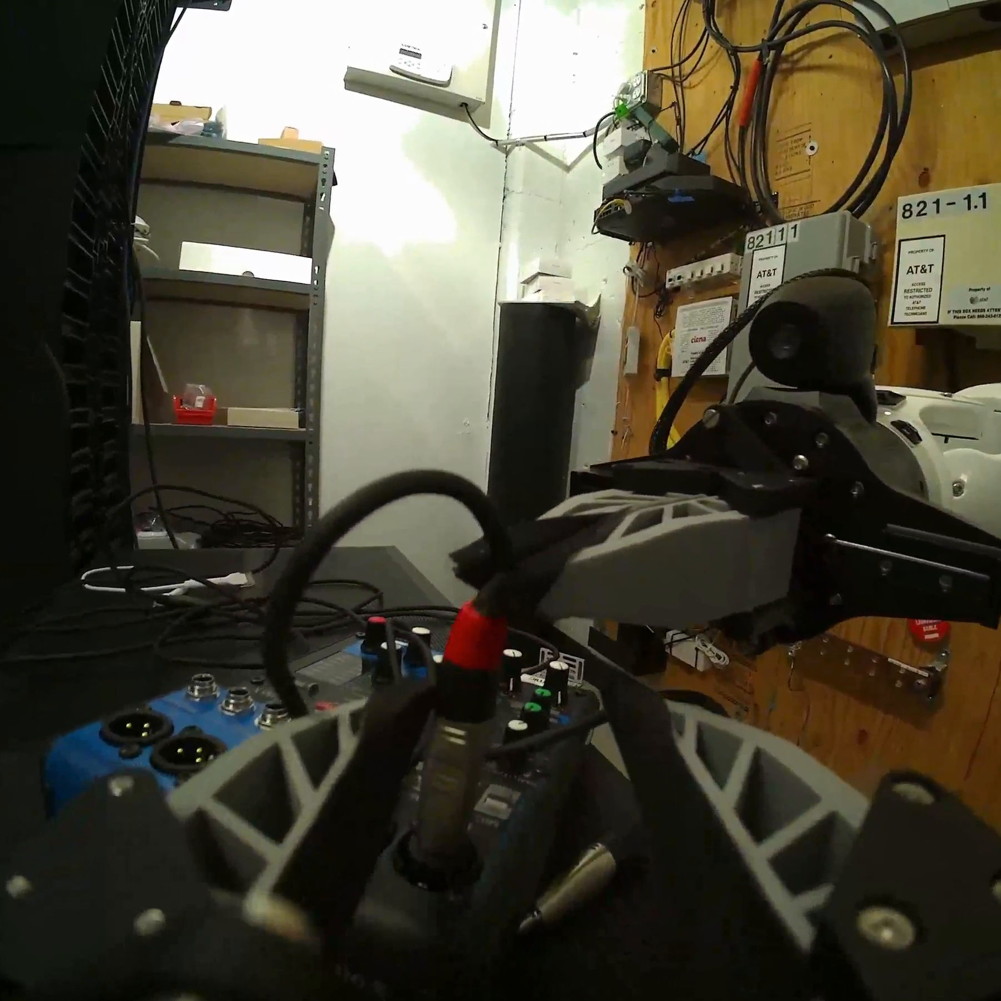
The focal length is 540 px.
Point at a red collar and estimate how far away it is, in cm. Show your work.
Pixel: (472, 636)
Edge pixels: (468, 669), (485, 615)
Size in the image = √((485 − 468)² + (669 − 615)²) = 57 px
Physical size ≈ 1.3 cm
Depth = focal length × physical size / size in the image = 540 × 1.3 / 57 = 12.3 cm
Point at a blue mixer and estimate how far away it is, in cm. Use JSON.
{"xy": [136, 740], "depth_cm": 15.5}
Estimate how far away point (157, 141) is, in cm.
110.3
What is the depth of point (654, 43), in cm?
135.1
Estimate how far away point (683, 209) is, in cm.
113.6
